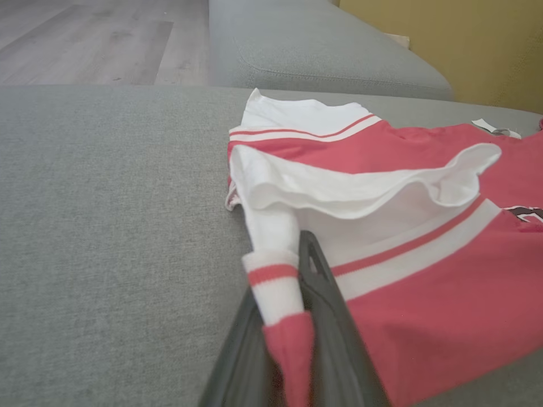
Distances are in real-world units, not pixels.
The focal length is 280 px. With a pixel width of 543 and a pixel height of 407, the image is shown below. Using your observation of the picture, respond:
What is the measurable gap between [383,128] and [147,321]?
26.4cm

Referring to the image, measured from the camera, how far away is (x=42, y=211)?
178 mm

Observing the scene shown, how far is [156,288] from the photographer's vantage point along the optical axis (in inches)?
5.87

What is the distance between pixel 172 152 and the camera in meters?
0.23

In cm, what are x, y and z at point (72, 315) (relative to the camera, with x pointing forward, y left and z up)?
(13.5, 9.7, -5.5)

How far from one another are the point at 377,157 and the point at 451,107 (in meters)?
0.27

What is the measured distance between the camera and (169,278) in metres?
0.15

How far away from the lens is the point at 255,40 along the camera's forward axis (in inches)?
24.91

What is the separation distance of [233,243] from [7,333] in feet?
0.38

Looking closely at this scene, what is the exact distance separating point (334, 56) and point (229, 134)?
0.47 metres

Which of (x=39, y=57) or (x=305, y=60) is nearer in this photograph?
(x=305, y=60)

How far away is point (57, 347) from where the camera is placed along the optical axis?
0.410ft

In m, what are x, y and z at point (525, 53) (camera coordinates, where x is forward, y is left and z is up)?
(0.555, -0.555, 0.331)

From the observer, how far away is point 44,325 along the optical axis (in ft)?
0.43

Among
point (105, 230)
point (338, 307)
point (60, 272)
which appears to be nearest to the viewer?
point (338, 307)

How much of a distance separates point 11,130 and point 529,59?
2.902ft

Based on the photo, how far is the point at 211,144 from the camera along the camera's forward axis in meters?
0.25

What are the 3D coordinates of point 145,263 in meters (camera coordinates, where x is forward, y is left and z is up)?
(0.158, 0.071, -0.034)

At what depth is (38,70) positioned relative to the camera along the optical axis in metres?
1.20

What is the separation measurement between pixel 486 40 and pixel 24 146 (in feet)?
2.91

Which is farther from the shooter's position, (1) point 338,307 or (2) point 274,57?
(2) point 274,57

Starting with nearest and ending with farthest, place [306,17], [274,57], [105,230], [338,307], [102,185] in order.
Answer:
[338,307]
[105,230]
[102,185]
[274,57]
[306,17]

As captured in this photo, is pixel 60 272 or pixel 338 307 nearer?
pixel 338 307
